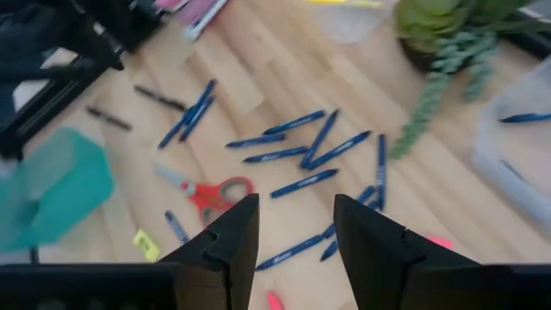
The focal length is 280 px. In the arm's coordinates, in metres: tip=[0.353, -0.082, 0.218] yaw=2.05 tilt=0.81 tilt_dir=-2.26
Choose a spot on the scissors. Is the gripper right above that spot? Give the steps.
Scissors: at (215, 198)
Where the gripper would land: (360, 243)
Offset right in the picture ≈ -0.180 m
Offset up in the picture ≈ 0.061 m
Picture right, in the arm's axes = (cos(yaw), sin(yaw)) = (cos(2.05), sin(2.05)) = (-0.461, 0.887)
Picture up, in the arm's axes = (-sin(yaw), cos(yaw)) = (-0.887, -0.461)
Move = offset right * picture right + offset up * picture up = -0.180 * (-0.461, 0.887) + 0.061 * (-0.887, -0.461) = (0.029, -0.188) m
Goal = tip + move = (0.353, -0.082) + (0.029, -0.188) = (0.382, -0.270) m
Distance to move = sqrt(0.029^2 + (-0.188)^2) = 0.190 m
Lined up (within 0.02 m)? 0.190 >= 0.02, so no
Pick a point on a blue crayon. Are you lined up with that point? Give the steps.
Blue crayon: at (318, 114)
Where the gripper would land: (360, 243)
Offset right in the picture ≈ -0.035 m
Offset up in the picture ≈ 0.159 m
Picture right, in the arm's axes = (cos(yaw), sin(yaw)) = (cos(2.05), sin(2.05)) = (-0.461, 0.887)
Picture up, in the arm's axes = (-sin(yaw), cos(yaw)) = (-0.887, -0.461)
Move = offset right * picture right + offset up * picture up = -0.035 * (-0.461, 0.887) + 0.159 * (-0.887, -0.461) = (-0.125, -0.104) m
Goal = tip + move = (0.353, -0.082) + (-0.125, -0.104) = (0.228, -0.186) m
Distance to move = sqrt((-0.125)^2 + (-0.104)^2) = 0.163 m
Lined up (within 0.02 m)? 0.163 >= 0.02, so no
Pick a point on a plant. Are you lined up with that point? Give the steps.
Plant: at (448, 28)
Where the gripper would land: (360, 243)
Offset right in the picture ≈ 0.108 m
Offset up in the picture ≈ 0.187 m
Picture right, in the arm's axes = (cos(yaw), sin(yaw)) = (cos(2.05), sin(2.05)) = (-0.461, 0.887)
Picture up, in the arm's axes = (-sin(yaw), cos(yaw)) = (-0.887, -0.461)
Move = offset right * picture right + offset up * picture up = 0.108 * (-0.461, 0.887) + 0.187 * (-0.887, -0.461) = (-0.216, 0.010) m
Goal = tip + move = (0.353, -0.082) + (-0.216, 0.010) = (0.137, -0.072) m
Distance to move = sqrt((-0.216)^2 + 0.010^2) = 0.216 m
Lined up (within 0.02 m)? 0.216 >= 0.02, so no
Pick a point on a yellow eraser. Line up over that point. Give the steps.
Yellow eraser: at (142, 241)
Where the gripper would land: (360, 243)
Offset right in the picture ≈ -0.298 m
Offset up in the picture ≈ 0.007 m
Picture right, in the arm's axes = (cos(yaw), sin(yaw)) = (cos(2.05), sin(2.05)) = (-0.461, 0.887)
Picture up, in the arm's axes = (-sin(yaw), cos(yaw)) = (-0.887, -0.461)
Move = offset right * picture right + offset up * picture up = -0.298 * (-0.461, 0.887) + 0.007 * (-0.887, -0.461) = (0.131, -0.268) m
Goal = tip + move = (0.353, -0.082) + (0.131, -0.268) = (0.484, -0.350) m
Distance to move = sqrt(0.131^2 + (-0.268)^2) = 0.298 m
Lined up to begin with (within 0.02 m)? 0.298 >= 0.02, so no
